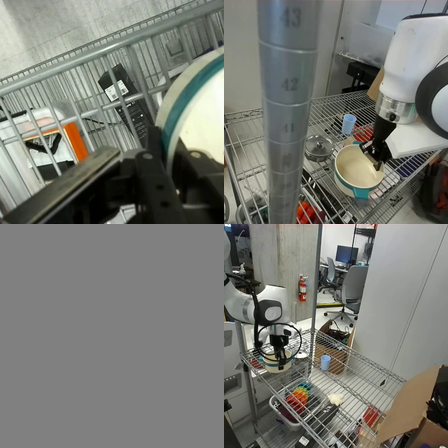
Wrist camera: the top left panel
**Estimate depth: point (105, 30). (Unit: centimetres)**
90.5 cm.

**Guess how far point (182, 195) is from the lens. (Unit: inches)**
3.7 in or so.

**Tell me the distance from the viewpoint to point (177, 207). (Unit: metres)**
Roughly 0.088 m from the viewpoint.

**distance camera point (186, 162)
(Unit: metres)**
I'd say 0.127 m.

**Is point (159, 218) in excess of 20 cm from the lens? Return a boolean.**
False

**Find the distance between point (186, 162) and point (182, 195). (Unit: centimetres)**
3.5 cm

